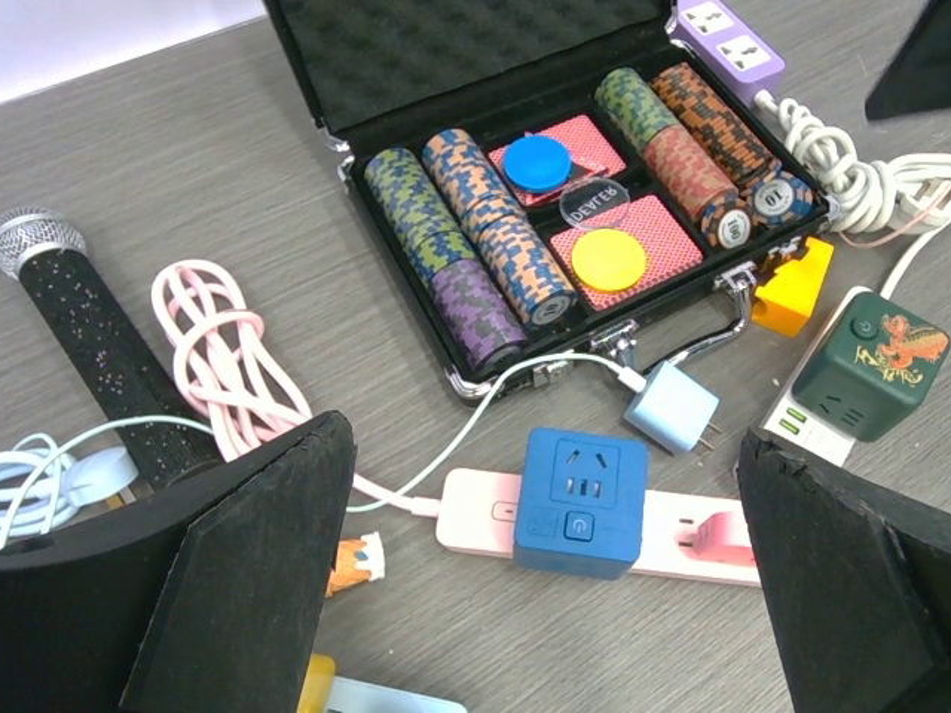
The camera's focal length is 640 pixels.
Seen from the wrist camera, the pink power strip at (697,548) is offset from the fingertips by 7.5 cm to the right.
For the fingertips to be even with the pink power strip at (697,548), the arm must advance 5.7 cm.
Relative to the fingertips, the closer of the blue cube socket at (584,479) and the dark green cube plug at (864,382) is the blue cube socket.
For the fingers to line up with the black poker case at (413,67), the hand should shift 10.0 cm to the left.
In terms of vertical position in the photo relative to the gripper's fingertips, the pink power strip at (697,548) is further down.
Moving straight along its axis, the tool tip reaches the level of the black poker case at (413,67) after 37.1 cm.
